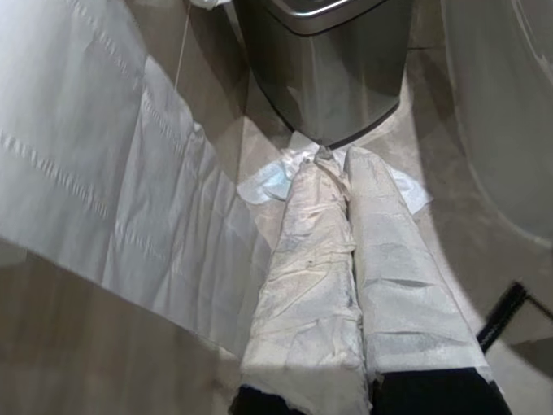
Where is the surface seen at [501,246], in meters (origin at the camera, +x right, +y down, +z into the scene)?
(0.305, 0.054, 0.712)

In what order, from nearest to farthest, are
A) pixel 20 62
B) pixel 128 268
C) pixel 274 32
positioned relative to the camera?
pixel 20 62 < pixel 128 268 < pixel 274 32

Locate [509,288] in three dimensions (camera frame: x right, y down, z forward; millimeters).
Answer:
(301, 105, 677)

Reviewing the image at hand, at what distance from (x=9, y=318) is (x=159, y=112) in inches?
6.94

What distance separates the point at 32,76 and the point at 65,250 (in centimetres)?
5.7

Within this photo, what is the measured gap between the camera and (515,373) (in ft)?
2.03

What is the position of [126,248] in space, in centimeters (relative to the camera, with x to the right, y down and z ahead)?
(-6.3, 1.7, 22.3)

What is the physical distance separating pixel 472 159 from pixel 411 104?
0.438 feet

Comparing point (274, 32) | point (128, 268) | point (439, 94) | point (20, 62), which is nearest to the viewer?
point (20, 62)

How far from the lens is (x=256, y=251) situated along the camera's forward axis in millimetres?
413

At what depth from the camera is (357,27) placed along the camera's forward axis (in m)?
0.59

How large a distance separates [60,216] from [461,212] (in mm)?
671

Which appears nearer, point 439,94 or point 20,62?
point 20,62

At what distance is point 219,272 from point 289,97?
0.42m

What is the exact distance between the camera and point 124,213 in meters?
0.22

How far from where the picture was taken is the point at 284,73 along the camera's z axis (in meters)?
0.68

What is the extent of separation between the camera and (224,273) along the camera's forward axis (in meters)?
0.36

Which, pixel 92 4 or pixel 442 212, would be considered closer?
pixel 92 4

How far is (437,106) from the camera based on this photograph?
824mm

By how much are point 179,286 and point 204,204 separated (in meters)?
0.05

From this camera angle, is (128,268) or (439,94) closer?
(128,268)

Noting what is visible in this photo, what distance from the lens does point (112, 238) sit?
0.689 feet

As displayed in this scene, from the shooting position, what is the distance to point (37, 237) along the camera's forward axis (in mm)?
162
